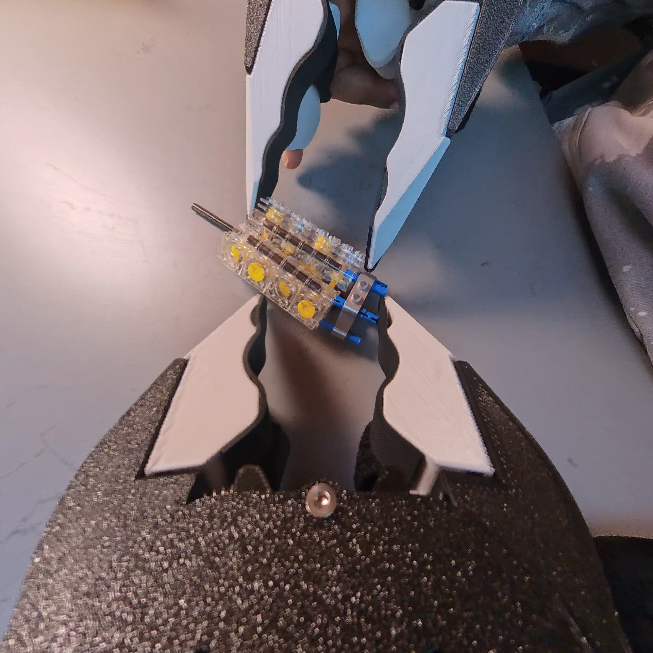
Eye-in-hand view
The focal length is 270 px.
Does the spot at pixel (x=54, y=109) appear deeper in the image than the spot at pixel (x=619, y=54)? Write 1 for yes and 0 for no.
0
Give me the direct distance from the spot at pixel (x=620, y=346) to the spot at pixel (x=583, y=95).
24 cm.
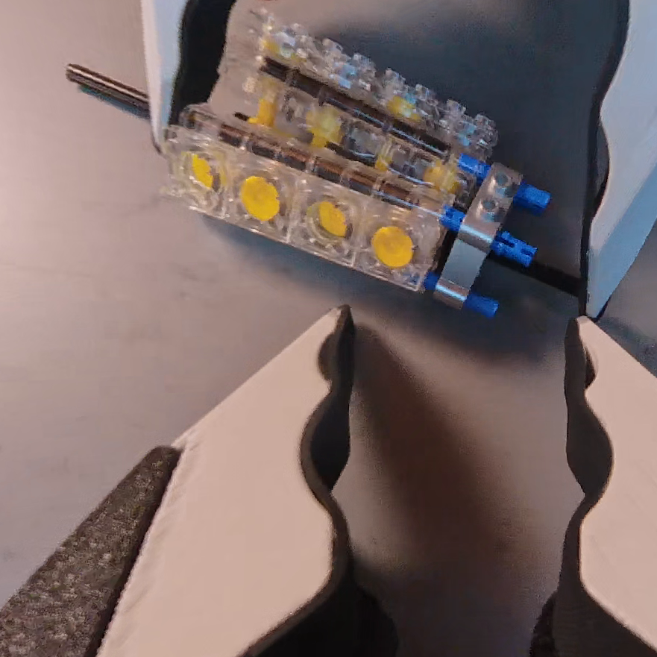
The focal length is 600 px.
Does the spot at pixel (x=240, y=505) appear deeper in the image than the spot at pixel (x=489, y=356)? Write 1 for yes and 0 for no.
0
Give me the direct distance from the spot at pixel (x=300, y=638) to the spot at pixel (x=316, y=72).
13 cm.
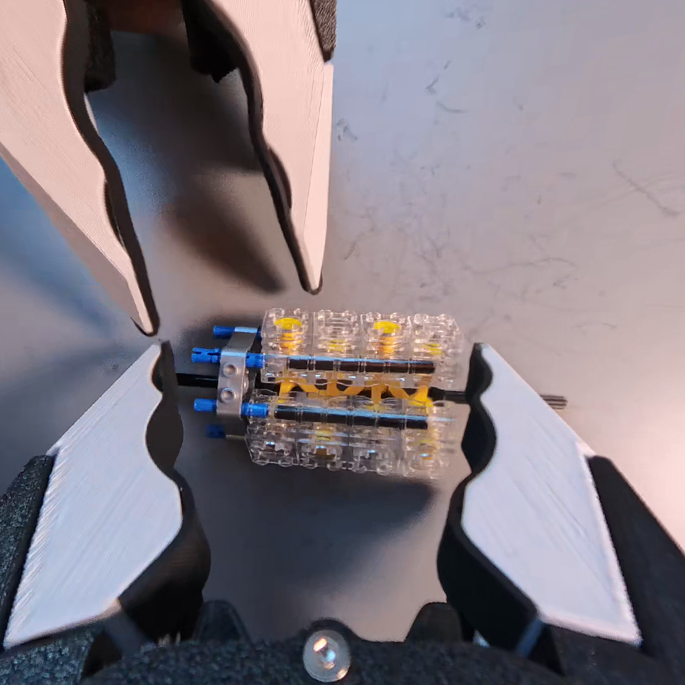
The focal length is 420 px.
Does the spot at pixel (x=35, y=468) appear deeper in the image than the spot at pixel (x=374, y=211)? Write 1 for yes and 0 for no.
0
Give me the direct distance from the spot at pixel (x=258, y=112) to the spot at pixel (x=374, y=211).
7 cm.
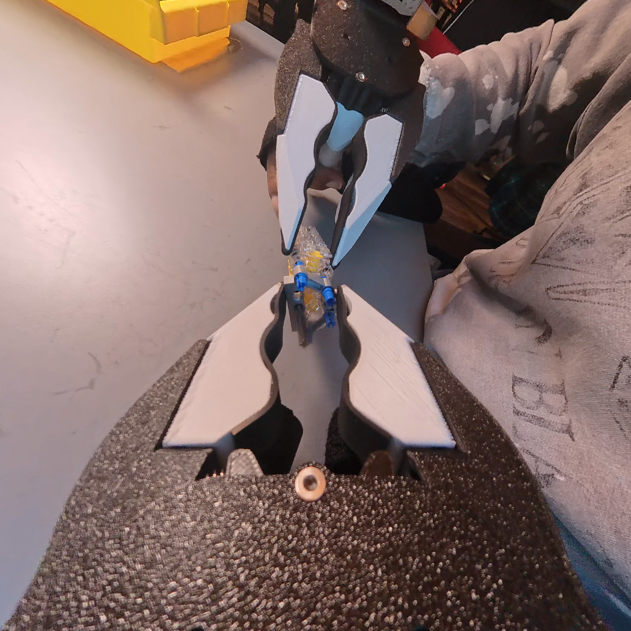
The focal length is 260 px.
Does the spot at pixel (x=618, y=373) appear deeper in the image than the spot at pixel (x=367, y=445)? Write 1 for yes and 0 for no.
1
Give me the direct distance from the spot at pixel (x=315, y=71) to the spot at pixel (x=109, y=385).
21 cm.
